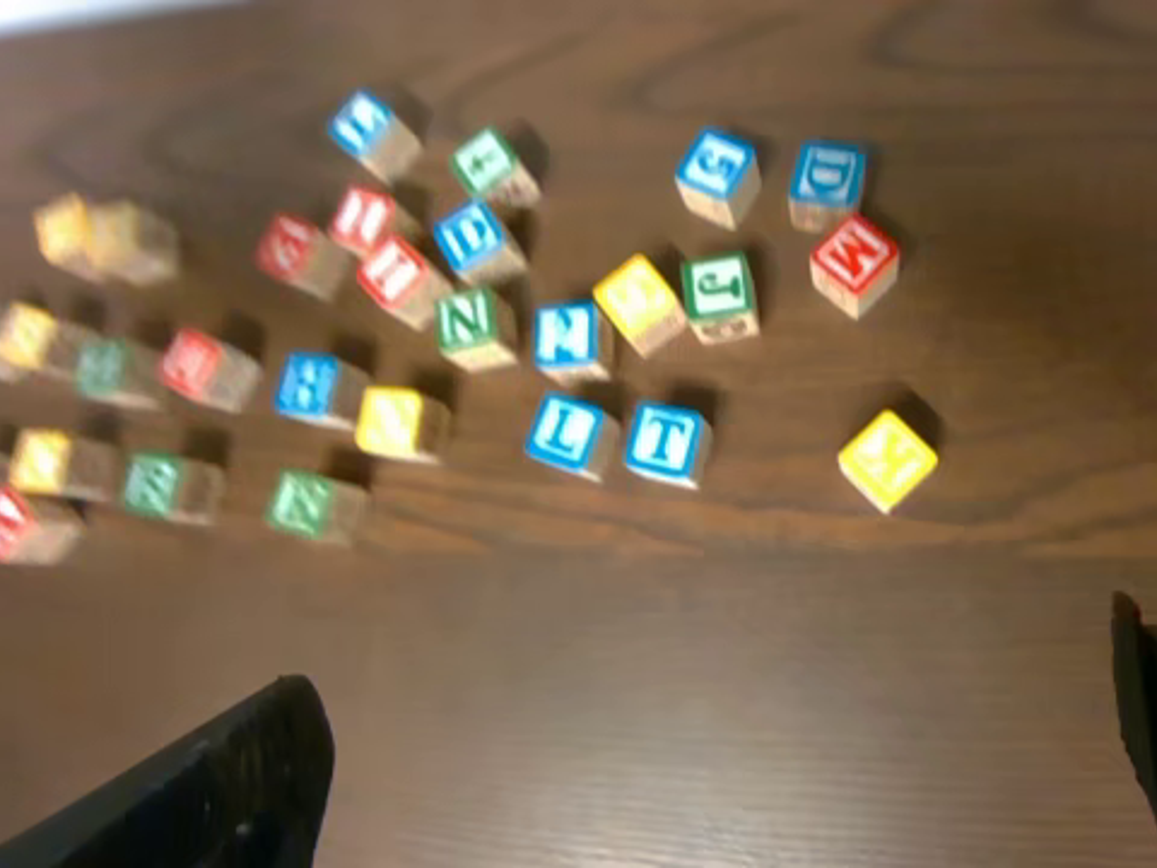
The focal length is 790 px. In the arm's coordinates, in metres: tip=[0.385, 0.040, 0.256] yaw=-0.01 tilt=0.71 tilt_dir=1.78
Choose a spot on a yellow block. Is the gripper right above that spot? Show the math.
Yellow block: at (888, 459)
Going straight down, the gripper lands at: (805, 661)
Error right in the picture ≈ 0.038 m
Error up in the picture ≈ 0.082 m
Picture right, in the arm's axes = (cos(yaw), sin(yaw)) = (cos(-0.01), sin(-0.01)) = (1.000, -0.010)
Picture up, in the arm's axes = (-sin(yaw), cos(yaw)) = (0.010, 1.000)
Move = error right × picture right + error up × picture up = 0.038 × (1.000, -0.010) + 0.082 × (0.010, 1.000) = (0.039, 0.082) m
Goal = tip + move = (0.385, 0.040) + (0.039, 0.082) = (0.424, 0.122) m
Length of the move = √(0.039² + 0.082²) = 0.091 m
Lined up (within 0.02 m)? 0.091 ≥ 0.02, so no
